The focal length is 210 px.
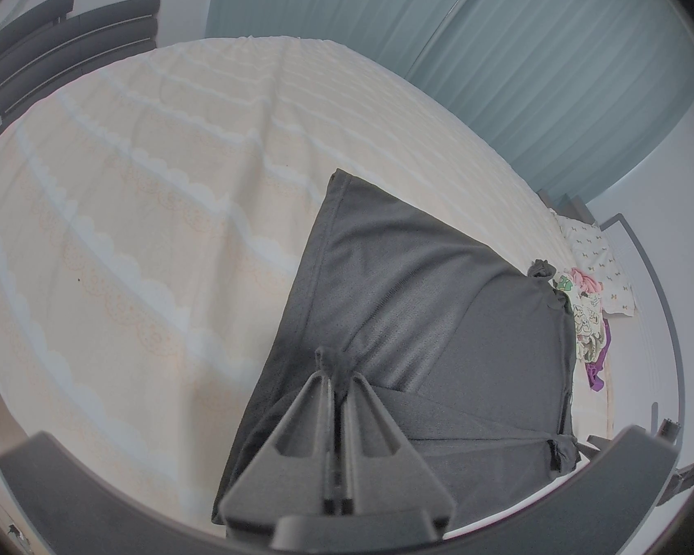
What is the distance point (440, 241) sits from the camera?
0.229 m

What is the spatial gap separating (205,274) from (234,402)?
0.254 ft

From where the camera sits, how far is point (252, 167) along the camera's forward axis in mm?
165

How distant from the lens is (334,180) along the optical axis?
0.187m

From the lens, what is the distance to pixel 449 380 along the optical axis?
0.521 feet

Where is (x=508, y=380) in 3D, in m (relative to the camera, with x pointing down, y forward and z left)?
(0.119, 0.197, -0.184)

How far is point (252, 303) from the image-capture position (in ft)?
0.413

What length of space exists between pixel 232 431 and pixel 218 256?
0.105 metres

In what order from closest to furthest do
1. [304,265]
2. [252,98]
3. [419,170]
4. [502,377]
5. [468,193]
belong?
1. [304,265]
2. [502,377]
3. [252,98]
4. [419,170]
5. [468,193]

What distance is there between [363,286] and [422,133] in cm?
44.6

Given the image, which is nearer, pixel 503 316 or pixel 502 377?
pixel 502 377

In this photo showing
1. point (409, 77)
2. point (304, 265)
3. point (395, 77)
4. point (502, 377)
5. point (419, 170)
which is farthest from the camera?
point (409, 77)

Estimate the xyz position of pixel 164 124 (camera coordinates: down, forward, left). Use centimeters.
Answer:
(-15.8, 14.3, 18.9)

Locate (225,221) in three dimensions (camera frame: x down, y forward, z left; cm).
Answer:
(-3.9, 13.5, 8.7)

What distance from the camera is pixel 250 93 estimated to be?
218 mm

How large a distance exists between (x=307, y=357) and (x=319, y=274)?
59 millimetres

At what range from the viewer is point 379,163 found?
0.259 metres

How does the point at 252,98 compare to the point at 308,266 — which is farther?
the point at 252,98

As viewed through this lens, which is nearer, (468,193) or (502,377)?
(502,377)

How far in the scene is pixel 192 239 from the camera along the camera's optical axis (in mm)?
121

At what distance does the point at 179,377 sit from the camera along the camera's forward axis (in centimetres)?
9.0

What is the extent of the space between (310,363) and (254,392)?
36 millimetres

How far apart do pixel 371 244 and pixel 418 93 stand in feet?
3.137
